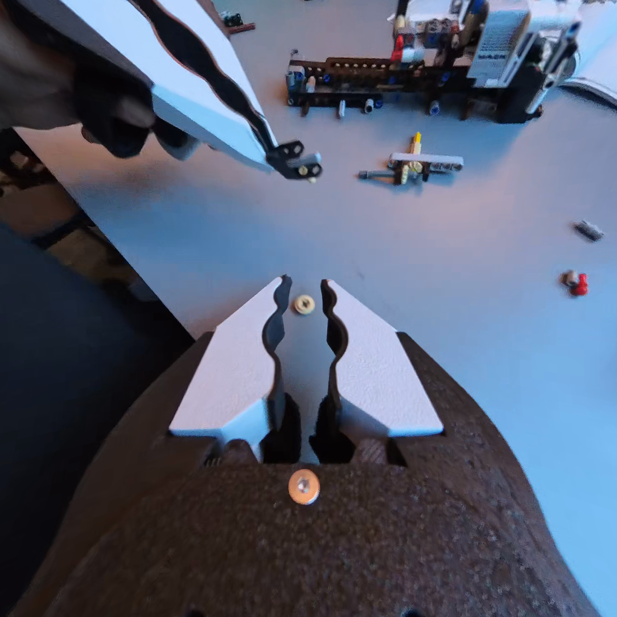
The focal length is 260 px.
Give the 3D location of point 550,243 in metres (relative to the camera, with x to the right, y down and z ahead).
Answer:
(0.168, -0.045, 0.180)

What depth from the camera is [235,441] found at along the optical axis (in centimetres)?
6.0

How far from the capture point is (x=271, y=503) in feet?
0.16

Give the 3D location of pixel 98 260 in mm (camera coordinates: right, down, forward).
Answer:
(-860, -196, 1062)

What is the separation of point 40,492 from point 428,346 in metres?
0.22

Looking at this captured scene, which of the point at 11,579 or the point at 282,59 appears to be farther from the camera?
the point at 282,59

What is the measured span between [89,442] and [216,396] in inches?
5.38

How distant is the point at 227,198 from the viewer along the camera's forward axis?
0.21 metres

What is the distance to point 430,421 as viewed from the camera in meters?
0.07

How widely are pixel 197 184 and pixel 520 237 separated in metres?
0.25

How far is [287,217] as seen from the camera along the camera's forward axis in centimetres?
20.2

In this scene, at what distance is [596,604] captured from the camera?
0.12 metres

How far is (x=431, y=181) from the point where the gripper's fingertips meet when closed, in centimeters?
14.0

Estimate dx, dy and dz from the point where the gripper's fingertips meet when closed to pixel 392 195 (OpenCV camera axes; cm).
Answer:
(6.7, -7.3, 5.0)

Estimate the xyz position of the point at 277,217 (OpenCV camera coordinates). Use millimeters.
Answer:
(-24, -71, 202)

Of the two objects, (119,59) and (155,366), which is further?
(155,366)

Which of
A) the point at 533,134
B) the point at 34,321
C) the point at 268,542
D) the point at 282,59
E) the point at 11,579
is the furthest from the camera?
the point at 282,59

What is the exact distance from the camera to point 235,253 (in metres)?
0.19

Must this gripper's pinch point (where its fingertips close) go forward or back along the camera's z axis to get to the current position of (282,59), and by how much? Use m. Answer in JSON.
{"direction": "forward", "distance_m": 0.118}

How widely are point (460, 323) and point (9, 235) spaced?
31.3 cm

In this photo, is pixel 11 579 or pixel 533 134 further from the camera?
pixel 533 134

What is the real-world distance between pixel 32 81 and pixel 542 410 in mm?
334

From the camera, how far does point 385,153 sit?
0.22m

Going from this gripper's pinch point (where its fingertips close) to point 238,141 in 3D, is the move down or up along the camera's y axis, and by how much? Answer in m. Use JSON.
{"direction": "up", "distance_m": 0.075}

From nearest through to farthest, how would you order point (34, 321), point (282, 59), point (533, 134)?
point (34, 321), point (533, 134), point (282, 59)

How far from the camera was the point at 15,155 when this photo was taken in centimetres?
103.9

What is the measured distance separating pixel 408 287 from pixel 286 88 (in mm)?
235
